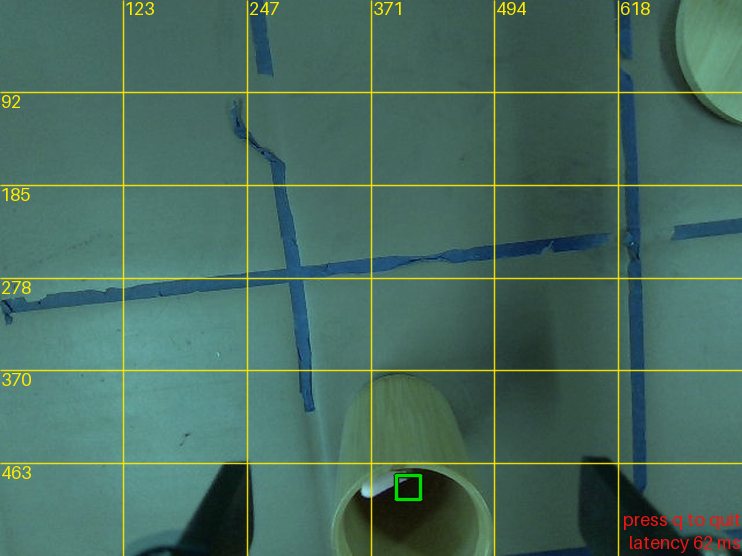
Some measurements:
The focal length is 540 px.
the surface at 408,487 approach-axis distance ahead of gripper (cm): 19.9
